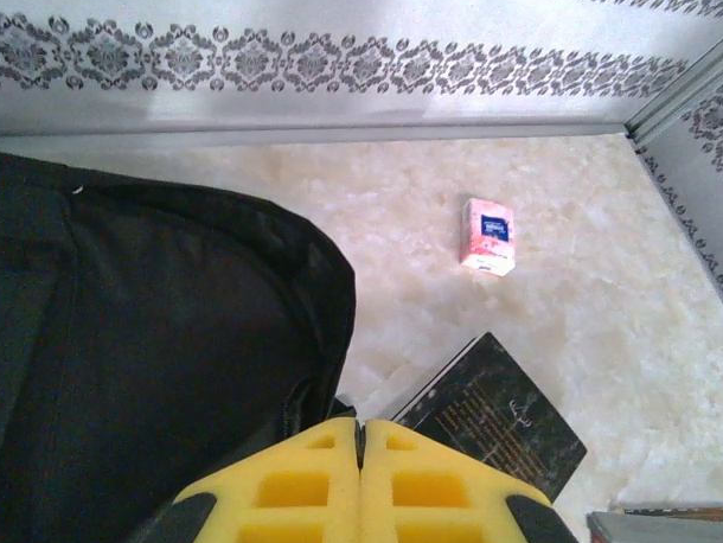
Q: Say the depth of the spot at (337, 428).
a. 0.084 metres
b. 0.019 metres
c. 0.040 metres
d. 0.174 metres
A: a
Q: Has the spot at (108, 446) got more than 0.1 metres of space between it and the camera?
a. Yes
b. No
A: a
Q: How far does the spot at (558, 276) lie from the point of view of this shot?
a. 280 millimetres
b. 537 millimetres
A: b
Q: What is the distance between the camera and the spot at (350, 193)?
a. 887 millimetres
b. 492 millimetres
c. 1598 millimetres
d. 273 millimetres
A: b
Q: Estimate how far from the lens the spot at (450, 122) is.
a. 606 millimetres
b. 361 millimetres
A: a
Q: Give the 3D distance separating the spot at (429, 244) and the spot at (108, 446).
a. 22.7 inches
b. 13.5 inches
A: b
